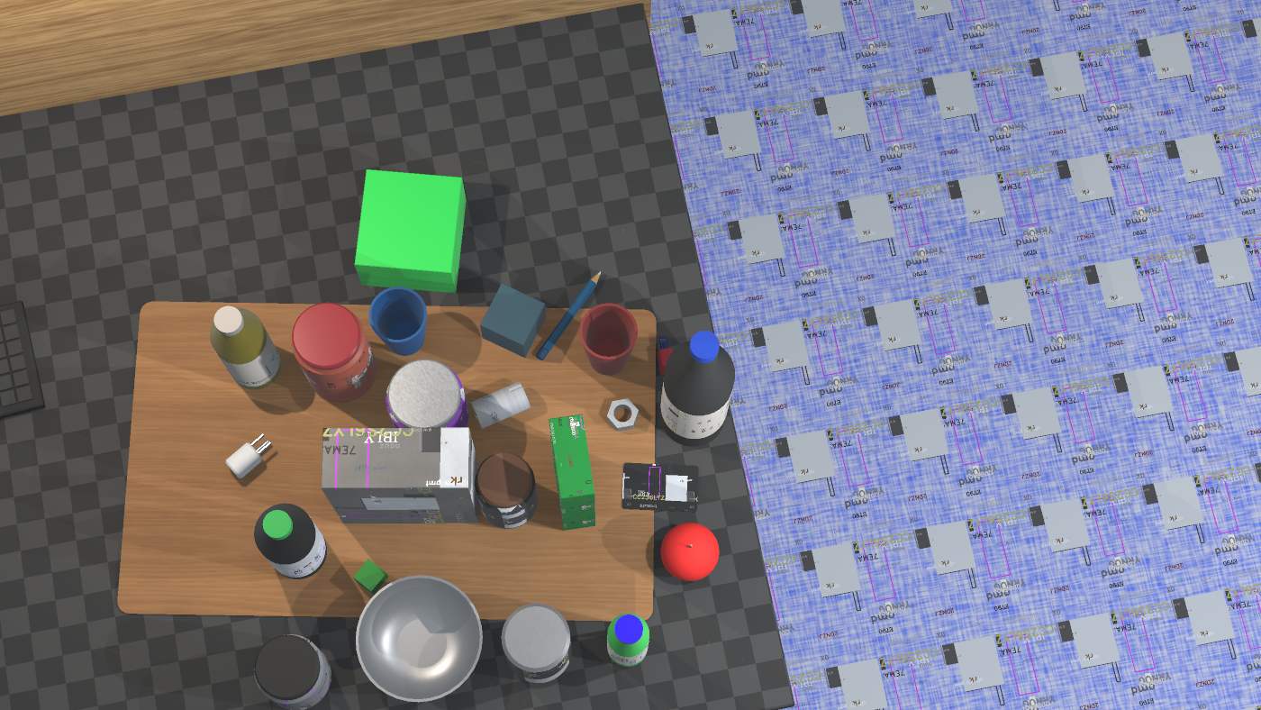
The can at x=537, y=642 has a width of 0.07 m.
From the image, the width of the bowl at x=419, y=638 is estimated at 0.14 m.
